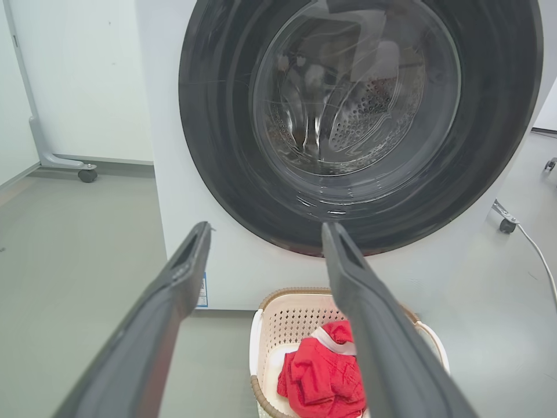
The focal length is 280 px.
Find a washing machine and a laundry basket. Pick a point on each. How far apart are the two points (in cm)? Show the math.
Washing machine: at (345, 109), depth ≈ 44.9 cm
Laundry basket: at (299, 308), depth ≈ 55.7 cm
Difference in the image plane ≈ 35.6 cm
Depth difference = 55.7 - 44.9 = 10.8 cm
Total distance = √(difference in the image plane² + depth difference²) = √(35.6² + 10.8²) = 37.2 cm
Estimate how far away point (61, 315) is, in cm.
63.6
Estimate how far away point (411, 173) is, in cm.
46.6
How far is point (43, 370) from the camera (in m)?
0.530
